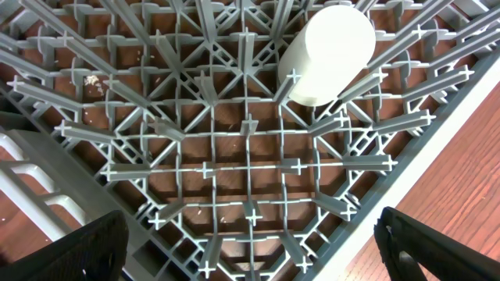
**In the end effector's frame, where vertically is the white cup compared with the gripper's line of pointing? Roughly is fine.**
up by 5 cm

